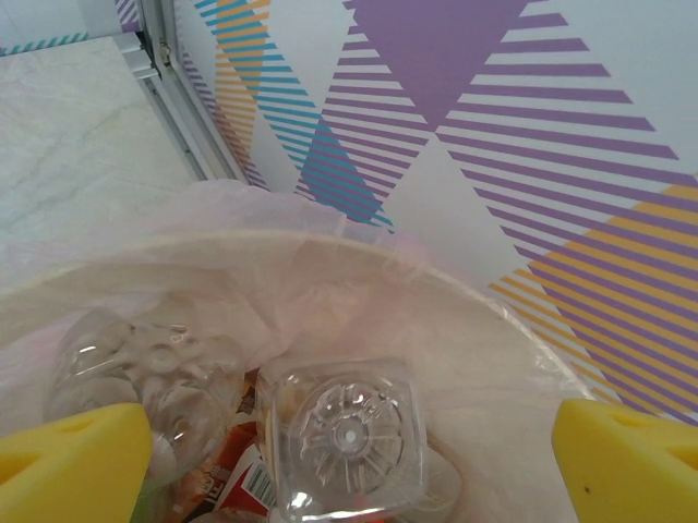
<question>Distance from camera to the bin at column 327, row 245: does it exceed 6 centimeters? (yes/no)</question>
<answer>Yes</answer>
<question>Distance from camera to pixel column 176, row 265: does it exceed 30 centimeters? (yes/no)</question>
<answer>No</answer>
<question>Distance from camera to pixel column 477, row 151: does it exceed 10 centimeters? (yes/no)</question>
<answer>Yes</answer>
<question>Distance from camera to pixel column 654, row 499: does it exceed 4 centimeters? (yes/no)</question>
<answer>Yes</answer>
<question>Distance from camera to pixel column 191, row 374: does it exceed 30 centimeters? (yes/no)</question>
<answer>No</answer>
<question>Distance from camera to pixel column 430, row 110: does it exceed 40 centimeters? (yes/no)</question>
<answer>No</answer>
